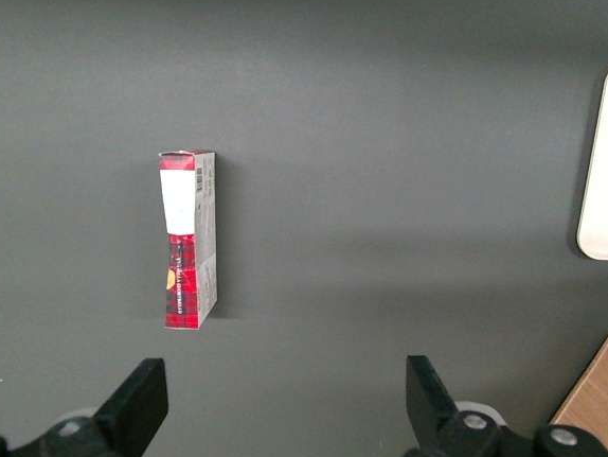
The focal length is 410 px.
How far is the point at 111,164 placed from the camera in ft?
1.734

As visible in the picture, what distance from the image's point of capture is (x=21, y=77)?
50.9 cm

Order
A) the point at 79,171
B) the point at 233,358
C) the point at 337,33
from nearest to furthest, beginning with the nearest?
1. the point at 337,33
2. the point at 79,171
3. the point at 233,358

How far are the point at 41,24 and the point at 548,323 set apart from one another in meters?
0.761

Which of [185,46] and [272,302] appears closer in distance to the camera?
[185,46]

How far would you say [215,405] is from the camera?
59.6cm

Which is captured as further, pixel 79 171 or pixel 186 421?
pixel 186 421

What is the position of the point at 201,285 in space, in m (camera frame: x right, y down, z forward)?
(-0.120, 0.067, 0.485)

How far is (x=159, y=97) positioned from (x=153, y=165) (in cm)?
8.6

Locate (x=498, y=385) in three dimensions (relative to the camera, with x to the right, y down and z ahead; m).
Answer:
(0.283, 0.228, 0.588)

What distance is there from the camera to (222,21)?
49.4 cm

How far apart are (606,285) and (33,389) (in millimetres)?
822

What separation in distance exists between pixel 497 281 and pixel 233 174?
15.10 inches

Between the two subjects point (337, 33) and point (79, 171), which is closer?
point (337, 33)

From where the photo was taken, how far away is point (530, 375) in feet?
1.917

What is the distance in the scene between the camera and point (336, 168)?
20.79 inches

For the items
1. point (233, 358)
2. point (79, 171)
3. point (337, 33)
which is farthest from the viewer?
point (233, 358)

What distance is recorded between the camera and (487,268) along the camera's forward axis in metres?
0.552

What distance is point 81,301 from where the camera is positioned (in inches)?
22.27

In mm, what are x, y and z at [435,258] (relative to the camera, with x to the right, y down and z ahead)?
(178, 40, 549)

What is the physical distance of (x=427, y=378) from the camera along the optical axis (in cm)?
12.0

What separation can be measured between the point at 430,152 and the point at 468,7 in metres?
0.175

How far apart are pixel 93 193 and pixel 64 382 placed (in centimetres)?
28.0
